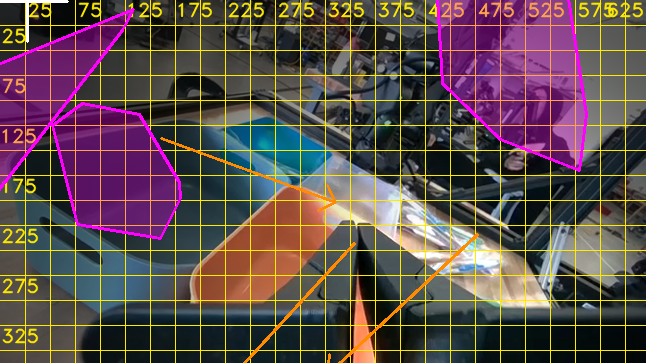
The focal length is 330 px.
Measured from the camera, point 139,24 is 145.9 inches away.
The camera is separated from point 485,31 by 25.3 inches.
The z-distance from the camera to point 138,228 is 12.0 inches.
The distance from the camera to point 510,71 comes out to 165.9 inches.
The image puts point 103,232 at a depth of 11.1 inches.
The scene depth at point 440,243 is 22.5 inches.
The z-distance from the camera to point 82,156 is 10.2 inches.
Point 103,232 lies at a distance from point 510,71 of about 194.8 inches.
